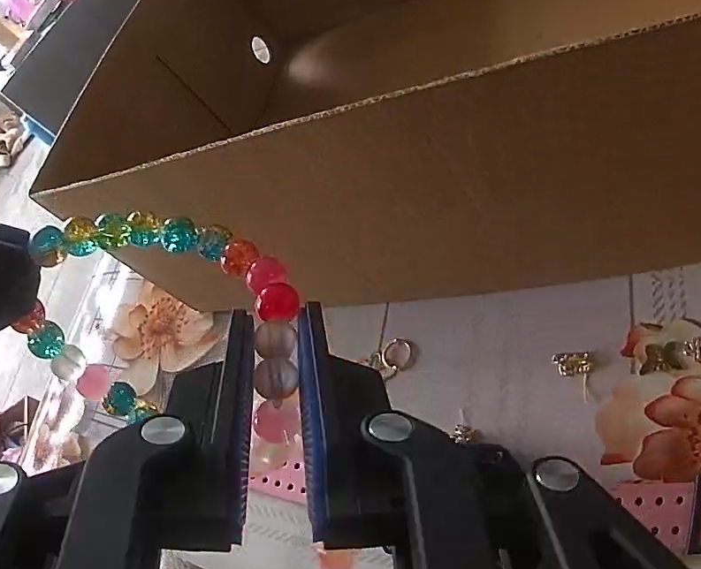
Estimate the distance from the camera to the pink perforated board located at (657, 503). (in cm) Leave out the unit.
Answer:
13.9
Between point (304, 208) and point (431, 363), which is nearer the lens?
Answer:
point (304, 208)
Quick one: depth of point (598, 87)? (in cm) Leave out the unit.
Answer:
10.0
